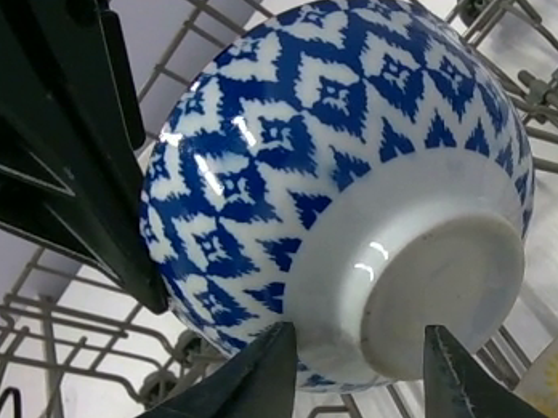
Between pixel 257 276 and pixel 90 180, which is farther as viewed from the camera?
pixel 90 180

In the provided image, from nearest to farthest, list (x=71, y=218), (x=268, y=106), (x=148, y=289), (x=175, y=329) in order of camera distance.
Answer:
(x=268, y=106)
(x=148, y=289)
(x=71, y=218)
(x=175, y=329)

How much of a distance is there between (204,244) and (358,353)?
0.142ft

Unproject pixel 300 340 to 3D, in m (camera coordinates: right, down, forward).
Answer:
(0.005, 0.031, 0.150)

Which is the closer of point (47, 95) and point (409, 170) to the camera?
point (409, 170)

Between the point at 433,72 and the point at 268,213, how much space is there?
5.0 cm

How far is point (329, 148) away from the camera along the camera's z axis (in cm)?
13.5

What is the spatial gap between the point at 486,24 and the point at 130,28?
456 mm

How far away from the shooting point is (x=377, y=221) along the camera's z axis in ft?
0.45

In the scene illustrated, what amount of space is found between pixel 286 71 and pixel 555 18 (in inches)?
11.39

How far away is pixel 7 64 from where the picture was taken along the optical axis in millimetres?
171

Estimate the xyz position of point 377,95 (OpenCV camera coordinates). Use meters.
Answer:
(0.021, -0.025, 0.137)

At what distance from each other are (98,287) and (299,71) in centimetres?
64.0

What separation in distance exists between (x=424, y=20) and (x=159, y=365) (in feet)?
1.53

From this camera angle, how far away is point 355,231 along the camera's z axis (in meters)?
0.14

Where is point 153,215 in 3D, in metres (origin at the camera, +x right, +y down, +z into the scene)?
(-0.029, 0.002, 0.156)

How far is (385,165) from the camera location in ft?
0.45

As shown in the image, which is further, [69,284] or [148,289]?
[69,284]

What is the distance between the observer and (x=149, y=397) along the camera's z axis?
0.52m

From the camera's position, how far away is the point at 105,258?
18.9 cm

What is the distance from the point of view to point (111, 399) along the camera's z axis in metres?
0.62

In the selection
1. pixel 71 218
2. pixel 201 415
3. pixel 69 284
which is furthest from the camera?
pixel 69 284

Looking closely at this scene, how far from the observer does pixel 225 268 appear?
144 mm
